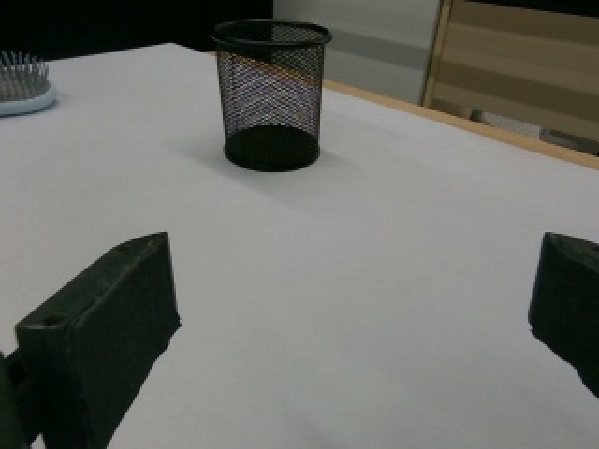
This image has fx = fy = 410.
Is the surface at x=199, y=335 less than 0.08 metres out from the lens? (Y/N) N
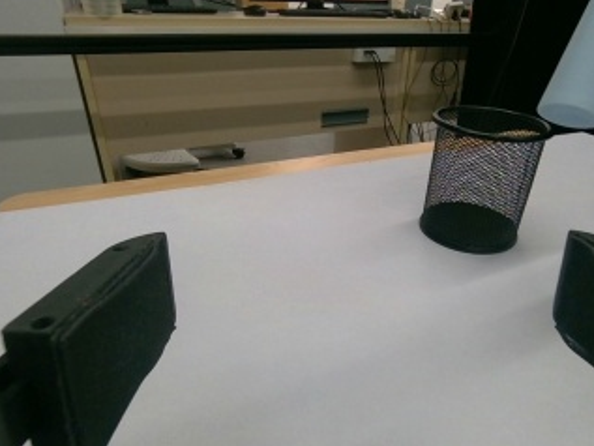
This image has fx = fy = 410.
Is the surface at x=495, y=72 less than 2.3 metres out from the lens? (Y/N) Y
